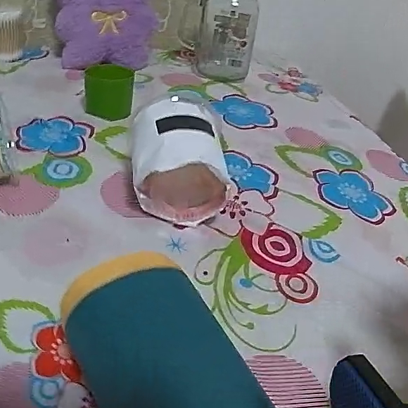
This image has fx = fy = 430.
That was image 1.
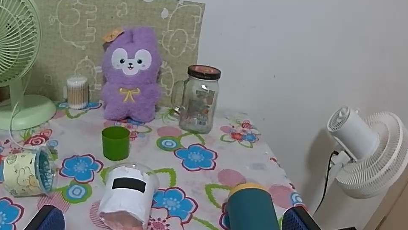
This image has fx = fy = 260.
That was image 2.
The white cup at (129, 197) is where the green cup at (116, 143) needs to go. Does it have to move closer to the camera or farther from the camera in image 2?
closer
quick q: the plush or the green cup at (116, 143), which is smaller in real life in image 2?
the green cup
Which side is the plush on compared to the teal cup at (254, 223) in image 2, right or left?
left
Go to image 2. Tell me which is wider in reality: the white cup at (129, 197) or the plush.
the plush
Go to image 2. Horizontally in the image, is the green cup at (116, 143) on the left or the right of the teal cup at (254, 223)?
left
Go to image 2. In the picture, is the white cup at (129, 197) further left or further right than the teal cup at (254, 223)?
left
